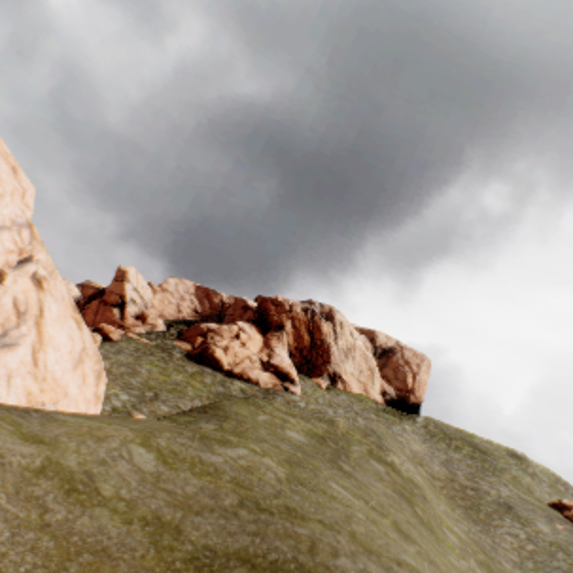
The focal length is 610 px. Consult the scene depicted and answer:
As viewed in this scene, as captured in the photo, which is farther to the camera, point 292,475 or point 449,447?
point 449,447

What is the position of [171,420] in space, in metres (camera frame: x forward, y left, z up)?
(22.65, 4.28, -5.12)

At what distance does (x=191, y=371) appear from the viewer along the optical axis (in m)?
59.0

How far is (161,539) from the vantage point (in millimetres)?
10866

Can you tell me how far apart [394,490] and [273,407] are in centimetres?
781

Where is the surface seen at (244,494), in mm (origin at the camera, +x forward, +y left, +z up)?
(14266, 969, -5019)

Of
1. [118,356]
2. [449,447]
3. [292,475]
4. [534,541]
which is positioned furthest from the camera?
[449,447]

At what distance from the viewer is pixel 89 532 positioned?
34.1ft

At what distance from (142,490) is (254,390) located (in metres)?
48.1

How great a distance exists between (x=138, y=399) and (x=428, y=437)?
34.4 metres

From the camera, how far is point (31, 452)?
12026 mm

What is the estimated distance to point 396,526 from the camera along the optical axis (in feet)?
61.2

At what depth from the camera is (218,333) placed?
68.3 metres

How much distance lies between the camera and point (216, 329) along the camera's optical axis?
225 ft

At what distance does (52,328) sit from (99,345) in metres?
38.1

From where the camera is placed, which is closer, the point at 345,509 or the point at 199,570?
the point at 199,570

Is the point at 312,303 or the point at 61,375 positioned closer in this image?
the point at 61,375

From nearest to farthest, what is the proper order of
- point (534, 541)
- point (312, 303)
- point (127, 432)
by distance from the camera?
point (127, 432), point (534, 541), point (312, 303)

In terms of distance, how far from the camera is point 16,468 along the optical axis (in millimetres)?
11269

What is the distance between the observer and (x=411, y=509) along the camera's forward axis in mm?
24233

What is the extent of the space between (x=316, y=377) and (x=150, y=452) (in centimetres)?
5729

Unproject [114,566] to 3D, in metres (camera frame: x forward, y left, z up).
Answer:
(9.57, 2.74, -4.51)

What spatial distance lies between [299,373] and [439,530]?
1832 inches
